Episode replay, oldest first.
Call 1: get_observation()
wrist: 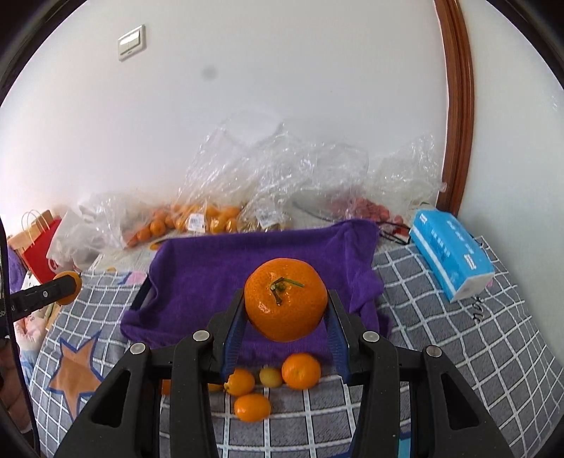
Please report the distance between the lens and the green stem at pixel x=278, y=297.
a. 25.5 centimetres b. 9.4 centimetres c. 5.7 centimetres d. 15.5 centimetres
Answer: b. 9.4 centimetres
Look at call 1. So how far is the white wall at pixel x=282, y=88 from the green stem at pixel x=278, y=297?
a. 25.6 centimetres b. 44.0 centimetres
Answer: b. 44.0 centimetres
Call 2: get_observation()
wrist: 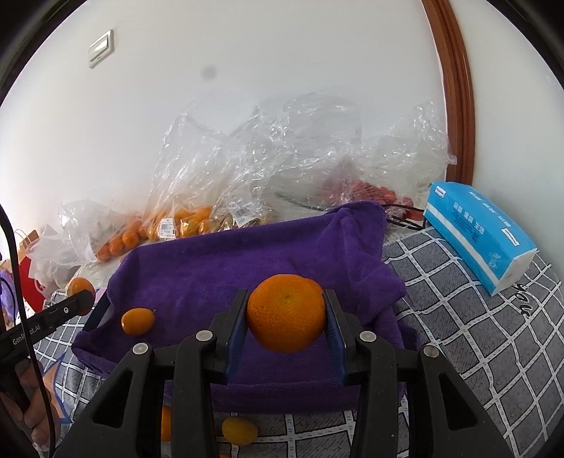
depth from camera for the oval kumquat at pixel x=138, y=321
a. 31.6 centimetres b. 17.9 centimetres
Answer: b. 17.9 centimetres
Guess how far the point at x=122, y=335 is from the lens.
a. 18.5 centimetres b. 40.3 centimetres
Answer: a. 18.5 centimetres
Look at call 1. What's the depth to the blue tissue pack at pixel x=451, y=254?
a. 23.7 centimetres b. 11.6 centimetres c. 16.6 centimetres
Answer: a. 23.7 centimetres
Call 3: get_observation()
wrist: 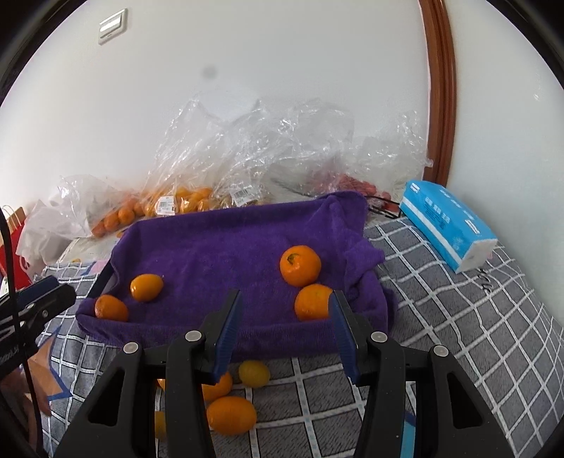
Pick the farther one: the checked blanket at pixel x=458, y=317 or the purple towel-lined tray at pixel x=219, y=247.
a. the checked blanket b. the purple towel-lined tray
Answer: b. the purple towel-lined tray
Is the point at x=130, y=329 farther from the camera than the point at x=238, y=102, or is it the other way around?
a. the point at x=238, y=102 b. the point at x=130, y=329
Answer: a. the point at x=238, y=102
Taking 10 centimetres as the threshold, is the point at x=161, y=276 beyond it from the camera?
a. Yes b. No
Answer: a. Yes
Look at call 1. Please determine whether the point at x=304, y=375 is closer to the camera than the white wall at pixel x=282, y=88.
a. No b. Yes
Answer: b. Yes
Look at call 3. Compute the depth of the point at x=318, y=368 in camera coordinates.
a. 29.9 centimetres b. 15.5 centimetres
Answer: b. 15.5 centimetres
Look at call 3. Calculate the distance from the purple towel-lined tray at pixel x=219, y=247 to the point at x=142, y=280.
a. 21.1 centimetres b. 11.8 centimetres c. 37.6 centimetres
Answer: b. 11.8 centimetres
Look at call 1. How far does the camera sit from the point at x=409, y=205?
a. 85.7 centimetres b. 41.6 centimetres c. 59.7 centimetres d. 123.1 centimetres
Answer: b. 41.6 centimetres
